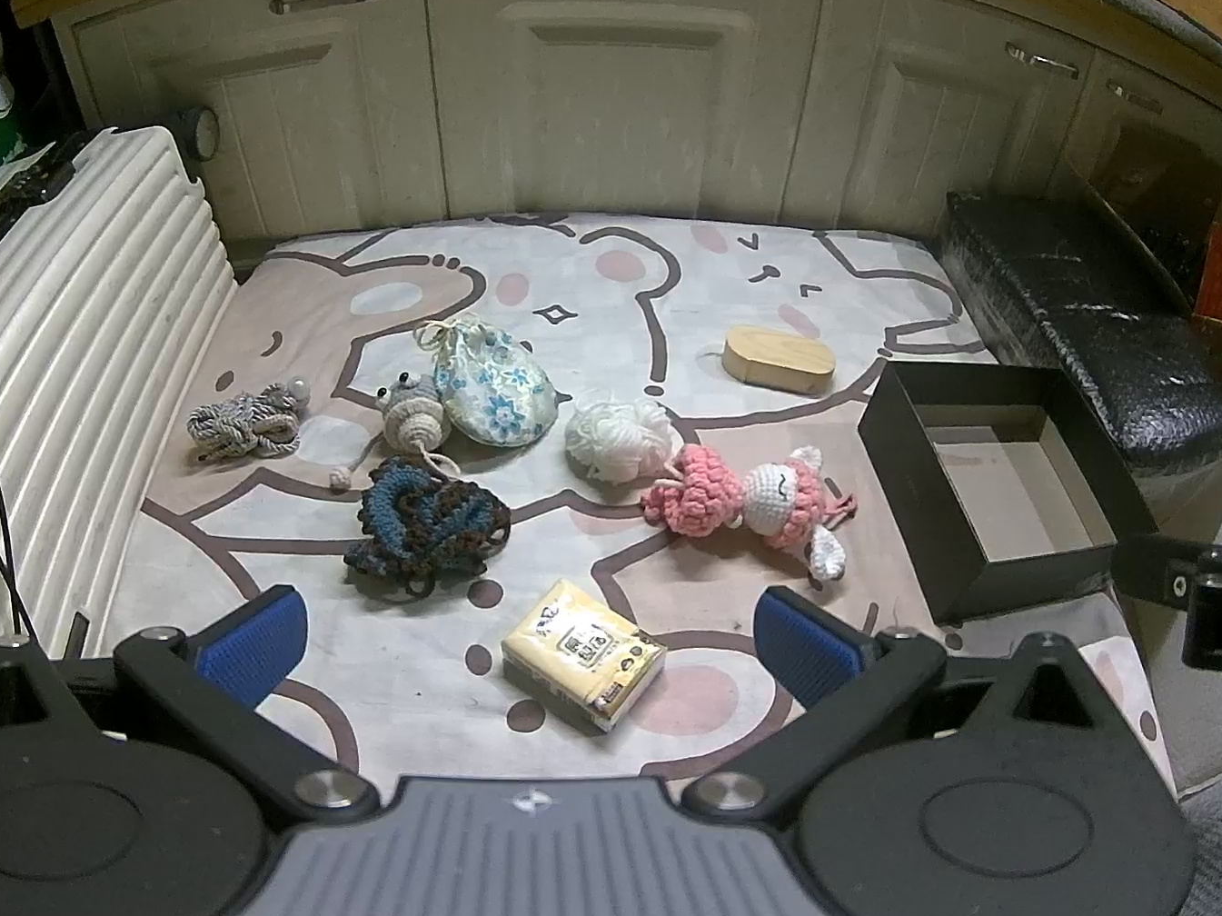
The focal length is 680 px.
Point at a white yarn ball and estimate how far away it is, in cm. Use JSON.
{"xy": [616, 440], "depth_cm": 42.3}
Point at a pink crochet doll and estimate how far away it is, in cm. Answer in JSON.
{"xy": [750, 503], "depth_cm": 39.6}
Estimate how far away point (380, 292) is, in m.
0.598
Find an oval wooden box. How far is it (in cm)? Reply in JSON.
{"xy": [779, 363], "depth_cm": 49.8}
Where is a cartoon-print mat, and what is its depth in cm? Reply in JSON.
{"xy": [387, 644], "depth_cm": 37.7}
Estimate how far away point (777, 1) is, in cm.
47.7
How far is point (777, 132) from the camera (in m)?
0.583
